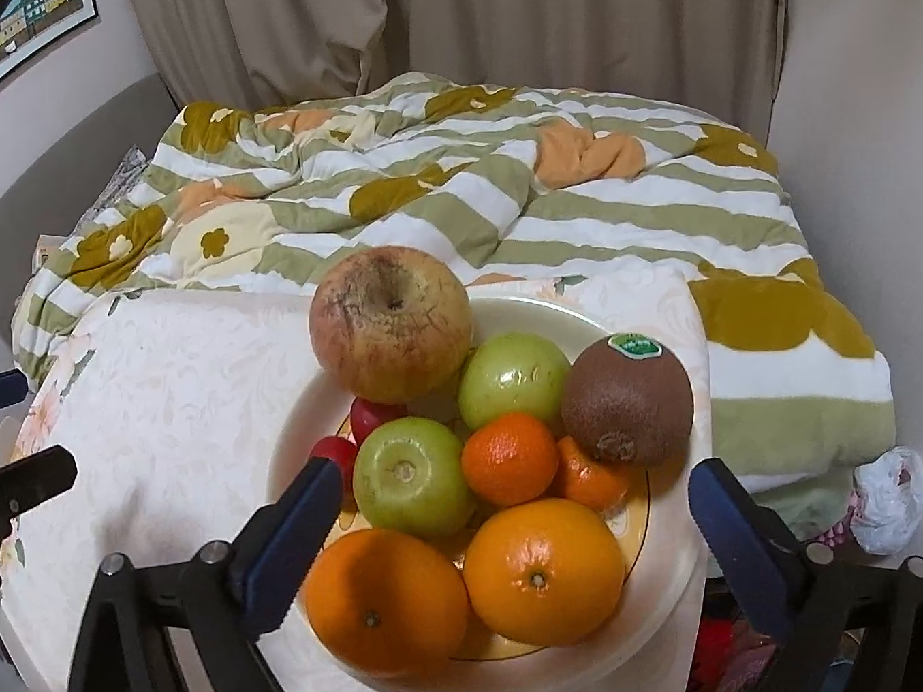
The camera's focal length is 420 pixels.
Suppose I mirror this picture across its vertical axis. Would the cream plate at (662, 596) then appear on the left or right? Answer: left
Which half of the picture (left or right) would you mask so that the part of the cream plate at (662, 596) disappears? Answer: right
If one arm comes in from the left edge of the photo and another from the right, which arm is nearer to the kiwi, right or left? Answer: right
